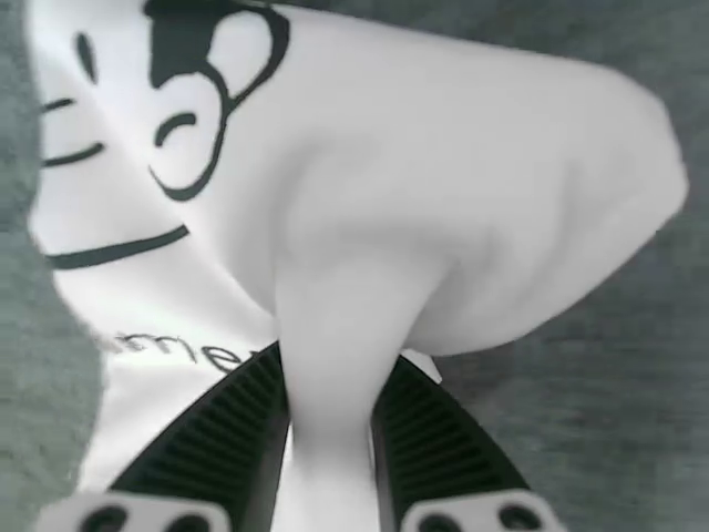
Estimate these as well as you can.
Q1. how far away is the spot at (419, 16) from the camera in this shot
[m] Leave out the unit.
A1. 0.131

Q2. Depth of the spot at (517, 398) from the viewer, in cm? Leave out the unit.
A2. 17.3

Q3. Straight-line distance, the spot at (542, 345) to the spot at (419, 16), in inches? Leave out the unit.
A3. 4.2

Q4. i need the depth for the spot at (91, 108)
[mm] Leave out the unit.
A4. 137

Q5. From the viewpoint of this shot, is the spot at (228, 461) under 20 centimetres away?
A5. yep

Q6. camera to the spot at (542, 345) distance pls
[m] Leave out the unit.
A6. 0.165

